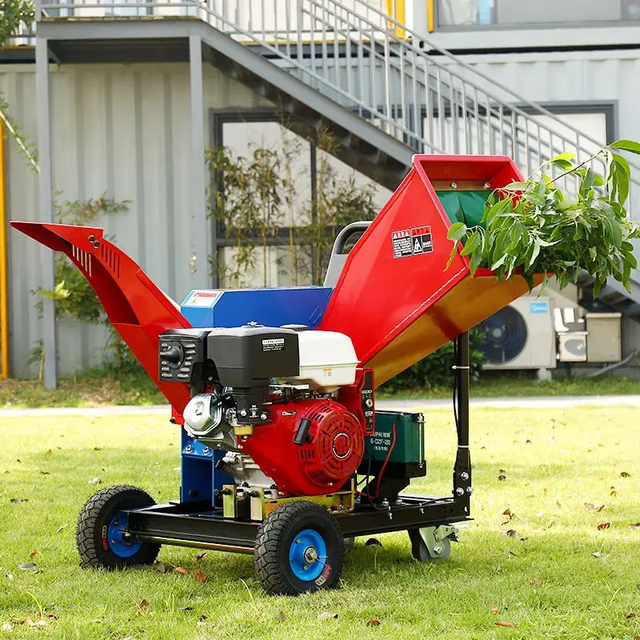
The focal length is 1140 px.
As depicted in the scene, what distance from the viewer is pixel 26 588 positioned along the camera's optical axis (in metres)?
5.32

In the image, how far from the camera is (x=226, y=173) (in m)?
16.1

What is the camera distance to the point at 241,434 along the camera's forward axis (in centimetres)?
511

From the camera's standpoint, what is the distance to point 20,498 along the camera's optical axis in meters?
7.77

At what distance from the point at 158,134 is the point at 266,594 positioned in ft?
39.7

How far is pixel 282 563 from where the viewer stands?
4.98 m

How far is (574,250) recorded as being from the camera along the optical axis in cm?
517

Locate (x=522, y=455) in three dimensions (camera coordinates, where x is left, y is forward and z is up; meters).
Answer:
(-1.66, 9.41, -1.12)

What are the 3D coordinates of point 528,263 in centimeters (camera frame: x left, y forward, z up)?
(-93, 512, 25)

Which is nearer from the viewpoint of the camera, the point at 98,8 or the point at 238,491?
the point at 238,491

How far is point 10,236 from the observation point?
53.9ft

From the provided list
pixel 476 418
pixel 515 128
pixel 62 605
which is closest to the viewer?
pixel 62 605

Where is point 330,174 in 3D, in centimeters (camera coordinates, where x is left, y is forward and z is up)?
(-15, 1605, 205)

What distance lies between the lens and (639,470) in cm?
862

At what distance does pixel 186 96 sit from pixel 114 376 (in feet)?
13.5

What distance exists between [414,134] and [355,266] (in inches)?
323

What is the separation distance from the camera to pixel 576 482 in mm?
8078

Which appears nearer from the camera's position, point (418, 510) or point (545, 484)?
point (418, 510)

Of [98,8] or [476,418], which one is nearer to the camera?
[476,418]

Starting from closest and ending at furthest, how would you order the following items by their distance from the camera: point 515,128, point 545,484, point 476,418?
point 545,484, point 476,418, point 515,128

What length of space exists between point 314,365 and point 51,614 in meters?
1.59

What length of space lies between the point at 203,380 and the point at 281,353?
443mm

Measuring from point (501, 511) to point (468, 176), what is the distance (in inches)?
96.7
